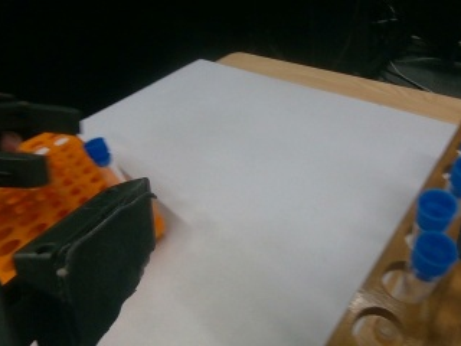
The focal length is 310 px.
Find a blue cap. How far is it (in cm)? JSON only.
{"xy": [435, 253], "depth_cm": 12.5}
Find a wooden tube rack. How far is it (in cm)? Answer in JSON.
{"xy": [453, 319], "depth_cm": 20.3}
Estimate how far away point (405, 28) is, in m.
1.913
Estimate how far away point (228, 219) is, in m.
0.314
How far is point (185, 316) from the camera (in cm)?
24.6
